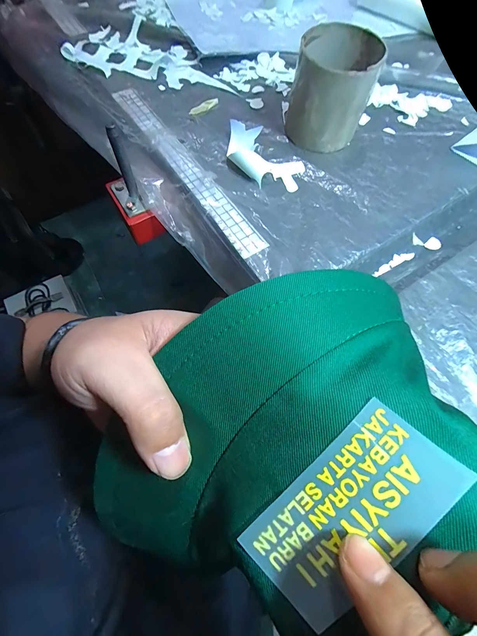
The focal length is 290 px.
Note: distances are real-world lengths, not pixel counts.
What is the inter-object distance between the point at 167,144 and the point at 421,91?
0.366 metres

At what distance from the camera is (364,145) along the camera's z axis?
1.207ft

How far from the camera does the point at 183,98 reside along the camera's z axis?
1.299 feet

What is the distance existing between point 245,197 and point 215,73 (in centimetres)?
23.5

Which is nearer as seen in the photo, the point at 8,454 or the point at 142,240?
the point at 8,454

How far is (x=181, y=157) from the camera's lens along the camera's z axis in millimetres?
341

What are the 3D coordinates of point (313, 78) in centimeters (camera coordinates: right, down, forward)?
(7.8, -25.0, 30.5)

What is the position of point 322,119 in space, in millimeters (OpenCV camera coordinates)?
(96, -227, 334)

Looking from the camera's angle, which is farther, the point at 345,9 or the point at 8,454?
the point at 345,9

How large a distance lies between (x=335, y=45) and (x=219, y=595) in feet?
1.899

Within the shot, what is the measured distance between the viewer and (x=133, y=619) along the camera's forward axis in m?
0.182

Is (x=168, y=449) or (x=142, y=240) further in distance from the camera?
(x=142, y=240)

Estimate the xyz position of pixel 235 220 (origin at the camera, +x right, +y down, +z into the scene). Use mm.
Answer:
(-4, -106, 317)

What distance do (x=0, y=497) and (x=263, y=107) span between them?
0.482 meters

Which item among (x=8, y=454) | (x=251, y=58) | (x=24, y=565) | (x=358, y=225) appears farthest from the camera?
(x=251, y=58)

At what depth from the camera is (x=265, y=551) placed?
0.101 m

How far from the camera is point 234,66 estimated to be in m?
0.419

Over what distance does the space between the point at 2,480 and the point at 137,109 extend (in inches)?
16.80

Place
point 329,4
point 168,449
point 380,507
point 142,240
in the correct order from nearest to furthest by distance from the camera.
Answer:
1. point 380,507
2. point 168,449
3. point 142,240
4. point 329,4

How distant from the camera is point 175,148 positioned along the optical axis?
1.106ft

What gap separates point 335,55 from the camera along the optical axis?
337 mm

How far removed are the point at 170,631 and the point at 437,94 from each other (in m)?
0.653

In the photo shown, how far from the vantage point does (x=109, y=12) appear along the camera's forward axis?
1.678 ft
